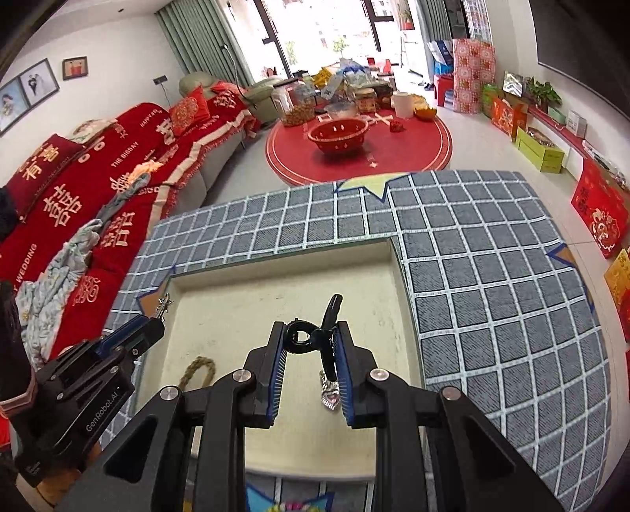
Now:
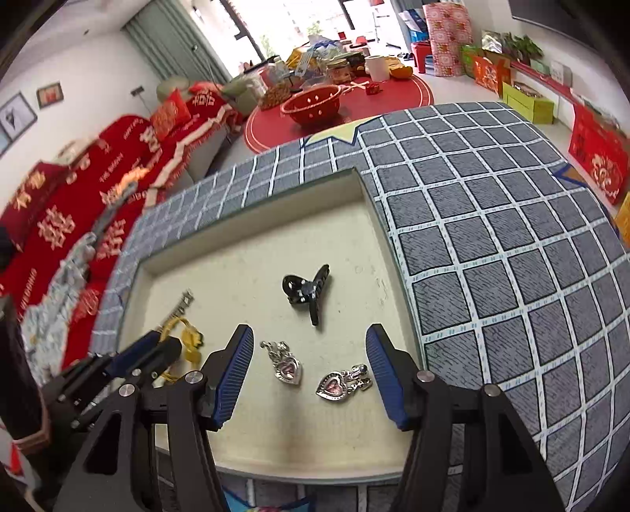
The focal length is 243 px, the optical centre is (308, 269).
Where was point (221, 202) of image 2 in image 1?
[254, 232]
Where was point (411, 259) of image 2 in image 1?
[422, 320]
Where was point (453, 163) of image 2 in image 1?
[466, 237]
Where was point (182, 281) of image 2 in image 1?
[214, 303]
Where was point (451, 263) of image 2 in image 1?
[451, 327]
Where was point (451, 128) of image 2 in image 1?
[469, 198]
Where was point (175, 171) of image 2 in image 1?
[189, 171]
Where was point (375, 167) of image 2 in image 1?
[401, 231]
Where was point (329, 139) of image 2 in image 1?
[361, 189]
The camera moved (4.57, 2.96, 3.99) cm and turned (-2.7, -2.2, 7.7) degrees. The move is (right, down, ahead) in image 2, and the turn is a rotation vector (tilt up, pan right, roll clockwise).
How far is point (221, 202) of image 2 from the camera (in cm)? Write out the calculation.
In image 1: (254, 232)
Lens distortion: too large to triangulate
Depth ≈ 30.9 cm
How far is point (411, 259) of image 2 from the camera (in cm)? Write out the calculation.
In image 1: (422, 320)
Lens distortion: too large to triangulate
Depth ≈ 16.2 cm
